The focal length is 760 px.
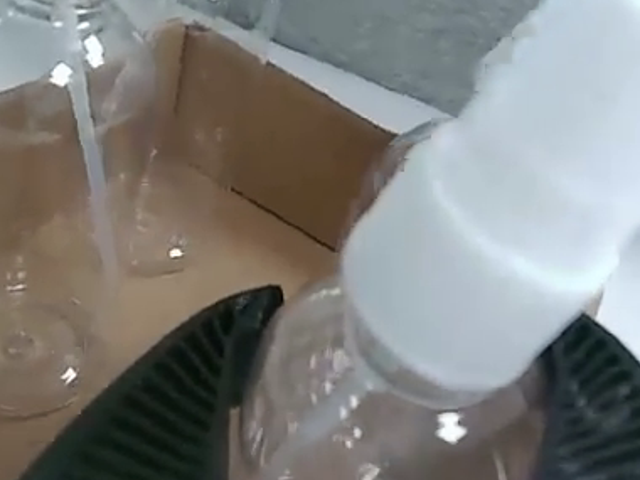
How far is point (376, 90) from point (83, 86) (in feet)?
0.766

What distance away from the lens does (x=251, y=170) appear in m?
0.265

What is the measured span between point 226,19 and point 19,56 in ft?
0.214

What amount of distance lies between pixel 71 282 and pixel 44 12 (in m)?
0.065

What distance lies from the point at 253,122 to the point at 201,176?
3.3 centimetres

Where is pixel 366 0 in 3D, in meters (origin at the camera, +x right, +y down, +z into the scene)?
(0.019, -0.100, 0.311)

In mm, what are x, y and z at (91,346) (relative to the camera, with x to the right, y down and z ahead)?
(-56, 26, 195)

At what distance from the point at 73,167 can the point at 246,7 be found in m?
0.066

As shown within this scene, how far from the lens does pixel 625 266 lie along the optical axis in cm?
31.6

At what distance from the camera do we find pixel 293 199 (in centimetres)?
26.1

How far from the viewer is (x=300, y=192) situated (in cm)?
25.8

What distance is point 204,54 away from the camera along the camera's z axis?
7.53 inches

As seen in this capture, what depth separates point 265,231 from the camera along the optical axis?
0.265 m

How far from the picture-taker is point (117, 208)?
16.7 centimetres

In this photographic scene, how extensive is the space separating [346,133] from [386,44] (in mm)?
100

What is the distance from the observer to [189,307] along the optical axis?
0.232m

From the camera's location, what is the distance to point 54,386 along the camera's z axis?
0.187 meters

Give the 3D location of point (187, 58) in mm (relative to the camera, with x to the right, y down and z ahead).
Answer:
(-33, -46, 191)
